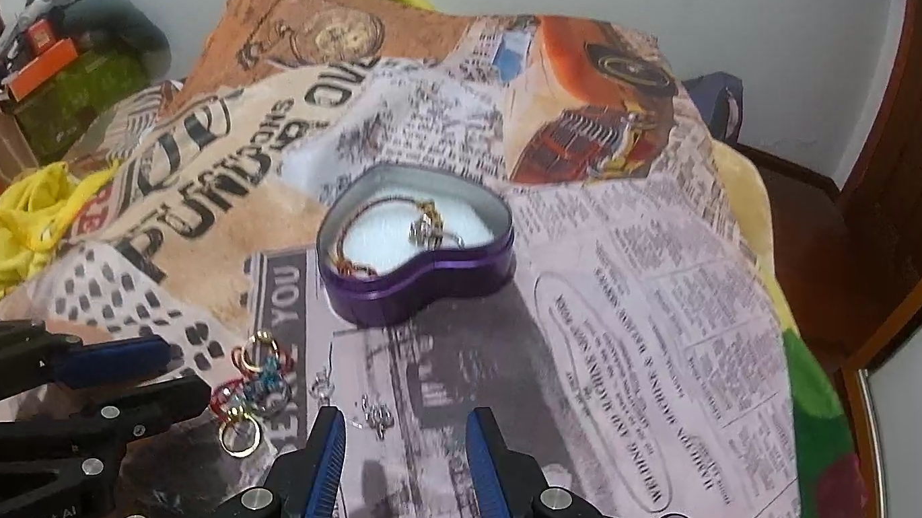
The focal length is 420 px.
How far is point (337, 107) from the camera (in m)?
0.309
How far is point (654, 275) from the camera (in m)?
0.202
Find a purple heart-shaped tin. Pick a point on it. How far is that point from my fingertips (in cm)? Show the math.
Where the fingertips would meet: pixel (403, 433), depth ≈ 12.9 cm
Purple heart-shaped tin: pixel (413, 284), depth ≈ 19.5 cm
Ahead = object depth − fingertip depth = 19.5 − 12.9 = 6.6 cm
Right of the fingertips ≈ 0.5 cm
Down from the fingertips ≈ -5.3 cm
Total distance = √(ahead² + right² + down²) = √(6.6² + 0.5² + (-5.3)²) = 8.5 cm
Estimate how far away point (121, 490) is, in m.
0.128
